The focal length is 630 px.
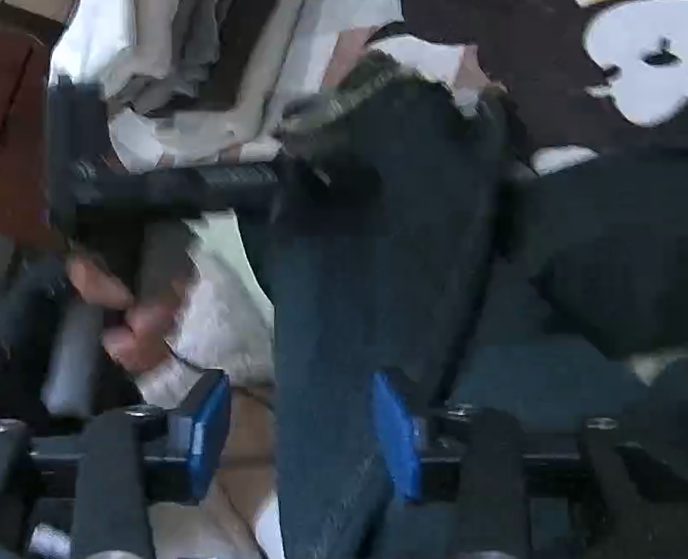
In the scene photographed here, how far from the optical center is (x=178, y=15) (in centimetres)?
59.7

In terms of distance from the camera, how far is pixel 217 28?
2.066 ft

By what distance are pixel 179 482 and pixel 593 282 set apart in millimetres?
272

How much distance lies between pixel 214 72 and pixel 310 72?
0.104m

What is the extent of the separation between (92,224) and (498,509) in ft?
0.938

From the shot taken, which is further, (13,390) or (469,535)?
(13,390)

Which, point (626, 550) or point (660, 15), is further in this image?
point (660, 15)

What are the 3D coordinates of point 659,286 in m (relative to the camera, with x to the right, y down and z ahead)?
(0.156, 0.005, 0.288)

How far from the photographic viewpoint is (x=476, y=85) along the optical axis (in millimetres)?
439

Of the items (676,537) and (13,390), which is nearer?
(676,537)

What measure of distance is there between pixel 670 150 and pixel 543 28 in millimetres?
147

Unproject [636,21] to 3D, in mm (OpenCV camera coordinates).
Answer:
(179, -152, 334)

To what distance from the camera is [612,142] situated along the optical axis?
0.335 m

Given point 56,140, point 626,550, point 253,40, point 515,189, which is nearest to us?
point 626,550

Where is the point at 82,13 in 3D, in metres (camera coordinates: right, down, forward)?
(-0.298, -0.303, 0.640)

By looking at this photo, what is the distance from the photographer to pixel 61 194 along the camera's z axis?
11.52 inches

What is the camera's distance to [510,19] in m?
0.424

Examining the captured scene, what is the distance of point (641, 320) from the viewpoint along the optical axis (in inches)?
11.53

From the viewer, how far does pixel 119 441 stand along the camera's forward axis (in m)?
0.085

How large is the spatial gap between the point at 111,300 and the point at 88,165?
0.247 feet

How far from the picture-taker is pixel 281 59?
71.0cm

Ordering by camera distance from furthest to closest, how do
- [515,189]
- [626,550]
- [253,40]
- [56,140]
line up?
[253,40] > [515,189] > [56,140] > [626,550]

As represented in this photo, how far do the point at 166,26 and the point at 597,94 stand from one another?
420mm
